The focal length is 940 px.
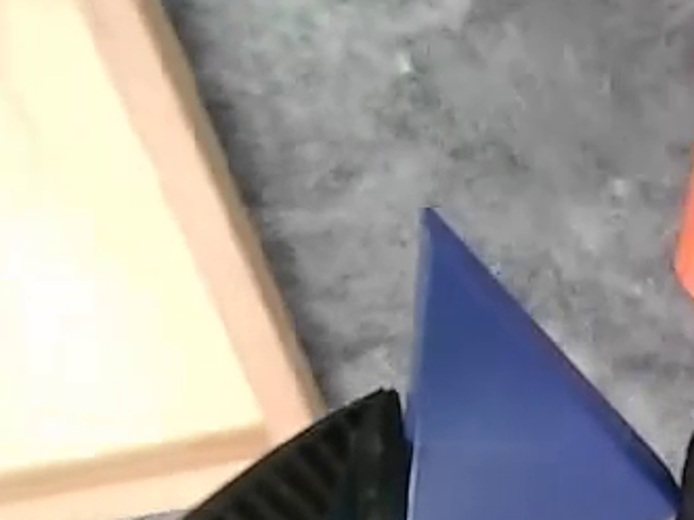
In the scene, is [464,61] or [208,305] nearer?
[464,61]

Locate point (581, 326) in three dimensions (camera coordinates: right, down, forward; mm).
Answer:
(46, 13, 182)

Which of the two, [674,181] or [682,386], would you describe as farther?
[682,386]

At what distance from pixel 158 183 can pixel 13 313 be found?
47 mm

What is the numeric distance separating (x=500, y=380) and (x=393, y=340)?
7.5 cm

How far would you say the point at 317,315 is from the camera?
18.8 cm

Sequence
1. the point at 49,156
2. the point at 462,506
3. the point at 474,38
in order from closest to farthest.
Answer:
the point at 462,506, the point at 474,38, the point at 49,156

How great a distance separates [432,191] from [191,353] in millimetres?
61

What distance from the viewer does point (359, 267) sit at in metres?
0.18

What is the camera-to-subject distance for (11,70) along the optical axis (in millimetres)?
170

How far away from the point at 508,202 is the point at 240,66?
0.172 feet

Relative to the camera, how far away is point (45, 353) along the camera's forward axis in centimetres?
20.0

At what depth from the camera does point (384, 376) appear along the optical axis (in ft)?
0.64

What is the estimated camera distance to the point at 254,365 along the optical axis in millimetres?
187

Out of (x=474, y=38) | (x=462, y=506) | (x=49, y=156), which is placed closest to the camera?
(x=462, y=506)

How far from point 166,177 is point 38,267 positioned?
0.04 m

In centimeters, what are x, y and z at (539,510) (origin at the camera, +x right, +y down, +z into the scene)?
(2.5, 3.2, 11.9)

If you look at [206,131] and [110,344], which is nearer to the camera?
[206,131]

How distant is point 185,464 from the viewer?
8.06 inches

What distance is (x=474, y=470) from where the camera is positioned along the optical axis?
0.391 feet

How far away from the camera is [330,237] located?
0.588ft

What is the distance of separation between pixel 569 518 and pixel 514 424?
1.5 centimetres

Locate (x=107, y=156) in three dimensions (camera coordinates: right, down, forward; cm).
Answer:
(-4.2, -1.8, 17.6)
